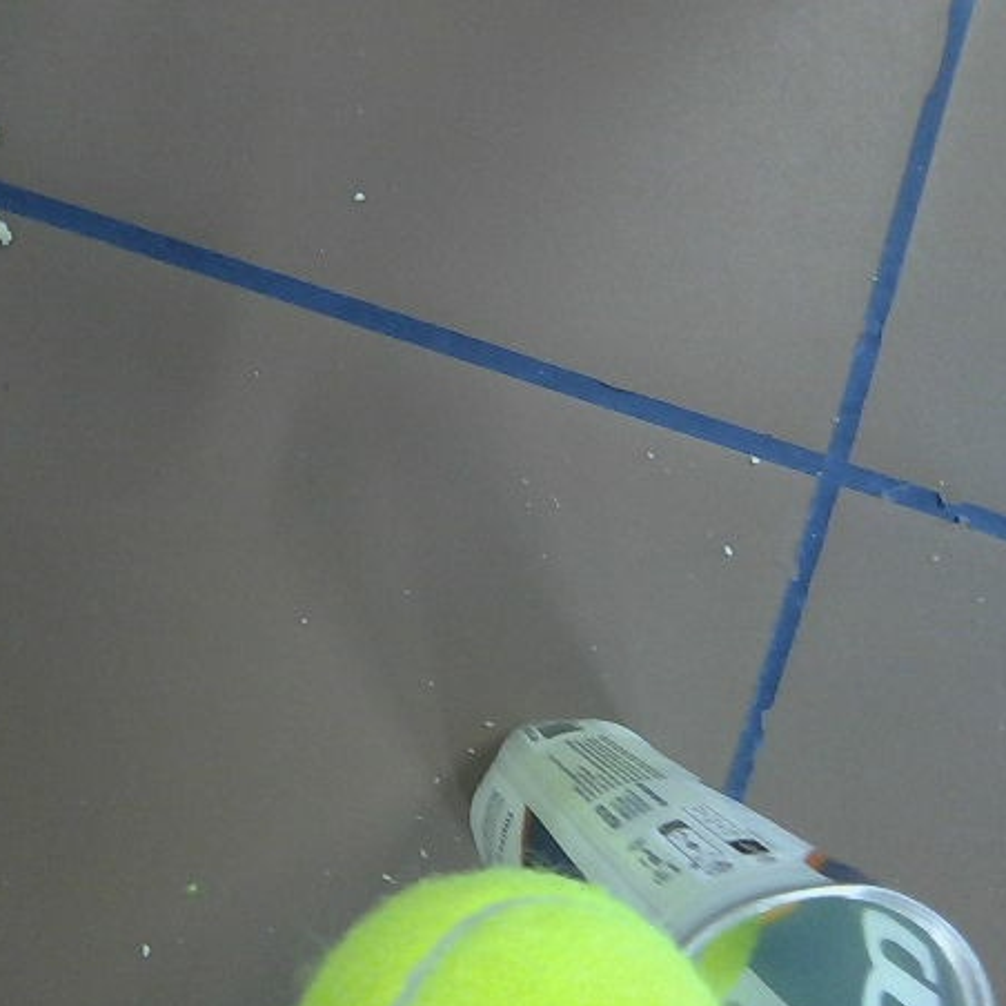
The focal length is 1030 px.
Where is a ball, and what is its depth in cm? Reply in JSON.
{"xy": [506, 980], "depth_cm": 14.8}
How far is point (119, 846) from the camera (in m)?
0.389
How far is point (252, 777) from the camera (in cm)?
39.5
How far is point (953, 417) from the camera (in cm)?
42.6
